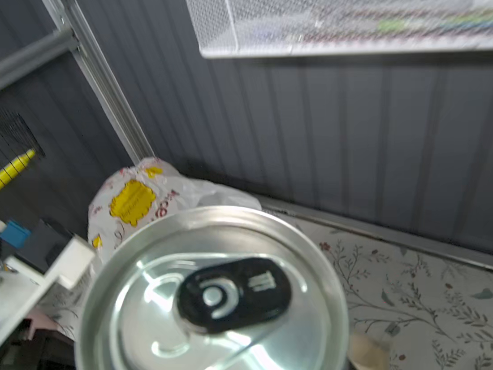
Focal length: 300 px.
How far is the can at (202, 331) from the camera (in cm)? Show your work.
Physical size ~ 6.4 cm
Edge pixels: (79, 333), (348, 329)
Apparent size = sqrt((348 - 79)**2 + (333 - 329)**2) = 269 px
Distance = focal length * physical size / apparent size = 300 * 6.4 / 269 = 7.1 cm
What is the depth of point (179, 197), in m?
0.566
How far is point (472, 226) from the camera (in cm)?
45.4
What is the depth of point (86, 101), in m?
0.711
